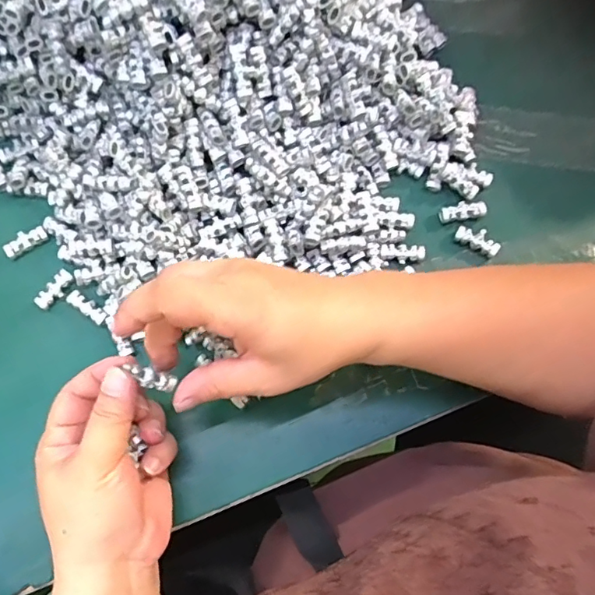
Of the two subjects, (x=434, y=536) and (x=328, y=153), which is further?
(x=328, y=153)

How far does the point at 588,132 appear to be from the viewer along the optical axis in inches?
16.32

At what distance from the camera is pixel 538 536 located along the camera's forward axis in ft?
0.669

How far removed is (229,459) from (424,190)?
0.233 meters

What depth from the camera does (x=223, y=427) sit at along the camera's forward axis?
33.0 cm

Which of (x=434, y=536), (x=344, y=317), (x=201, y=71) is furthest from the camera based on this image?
(x=201, y=71)

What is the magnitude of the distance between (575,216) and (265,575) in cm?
33.1

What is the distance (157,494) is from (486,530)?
171 millimetres

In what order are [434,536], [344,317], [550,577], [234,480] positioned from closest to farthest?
[550,577] < [434,536] < [344,317] < [234,480]

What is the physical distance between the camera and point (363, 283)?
0.287 metres

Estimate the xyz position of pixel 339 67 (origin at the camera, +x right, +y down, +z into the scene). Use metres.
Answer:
(0.026, -0.151, 0.375)

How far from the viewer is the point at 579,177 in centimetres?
39.8

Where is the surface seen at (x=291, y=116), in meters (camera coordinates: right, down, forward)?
(-0.006, -0.121, 0.377)

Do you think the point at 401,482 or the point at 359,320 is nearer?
the point at 359,320

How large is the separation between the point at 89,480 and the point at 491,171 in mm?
336

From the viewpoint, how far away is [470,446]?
1.344ft

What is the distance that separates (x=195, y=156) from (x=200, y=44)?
67 millimetres

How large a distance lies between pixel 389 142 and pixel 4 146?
0.905 ft

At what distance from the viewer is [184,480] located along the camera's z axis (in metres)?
0.309

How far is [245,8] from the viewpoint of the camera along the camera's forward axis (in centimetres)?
35.5

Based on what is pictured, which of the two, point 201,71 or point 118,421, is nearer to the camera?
point 118,421

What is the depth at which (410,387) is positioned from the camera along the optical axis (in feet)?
1.114

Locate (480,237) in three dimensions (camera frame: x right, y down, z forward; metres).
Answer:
(0.122, -0.038, 0.371)
